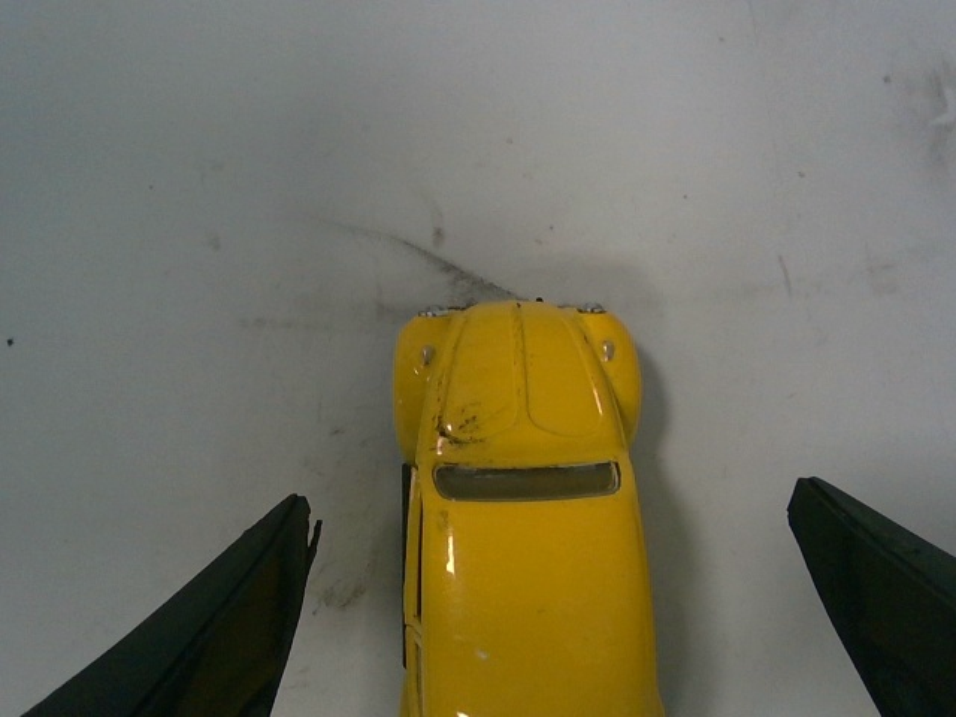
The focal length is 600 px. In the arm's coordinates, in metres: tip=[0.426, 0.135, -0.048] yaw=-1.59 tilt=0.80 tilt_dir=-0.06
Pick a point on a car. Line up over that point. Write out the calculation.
Car: at (522, 539)
Going straight down, the gripper lands at: (525, 498)
Offset right in the image ≈ -0.001 m
Offset up in the image ≈ -0.006 m
Image right, in the arm's axes = (cos(yaw), sin(yaw)) = (cos(-1.59), sin(-1.59)) = (-0.019, -1.000)
Image up, in the arm's axes = (-sin(yaw), cos(yaw)) = (1.000, -0.019)
Move = offset right × image right + offset up × image up = -0.001 × (-0.019, -1.000) + (-0.006) × (1.000, -0.019) = (-0.006, 0.001) m
Goal = tip + move = (0.426, 0.135) + (-0.006, 0.001) = (0.420, 0.136) m
Distance to move = √((-0.006)² + 0.001²) = 0.006 m
Lined up to begin with (within 0.02 m)? 0.006 < 0.02, so yes
